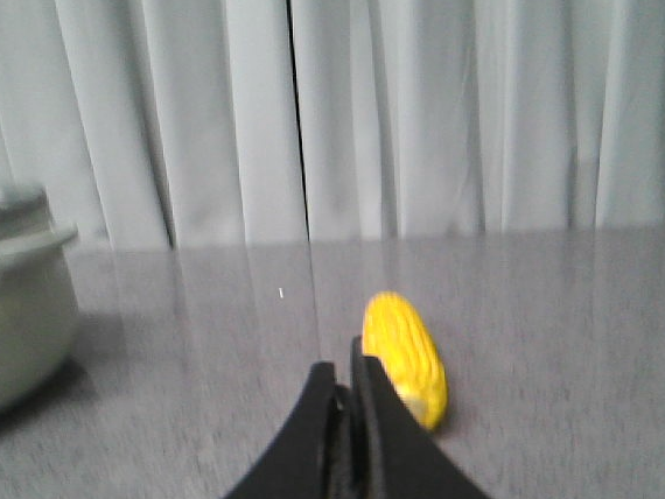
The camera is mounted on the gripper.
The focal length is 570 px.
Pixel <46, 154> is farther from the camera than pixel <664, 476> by 48.6 centimetres.
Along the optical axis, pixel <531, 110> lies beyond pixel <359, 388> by 62.8 centimetres.
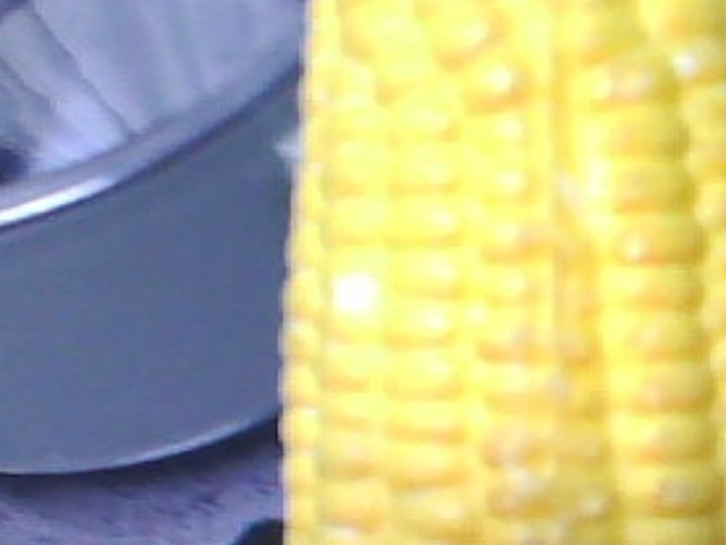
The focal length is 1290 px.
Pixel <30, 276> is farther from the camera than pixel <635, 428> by 17.8 centimetres.
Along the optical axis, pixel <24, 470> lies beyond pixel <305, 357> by 24.1 centimetres.
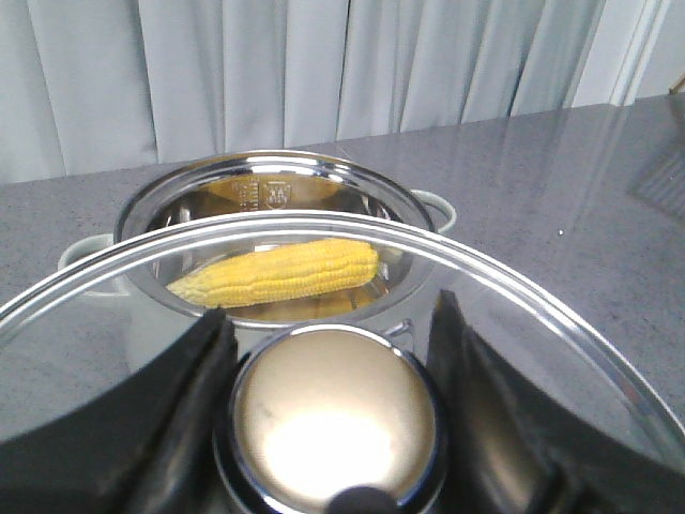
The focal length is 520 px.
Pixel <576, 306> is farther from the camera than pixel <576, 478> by 48.7 centimetres.
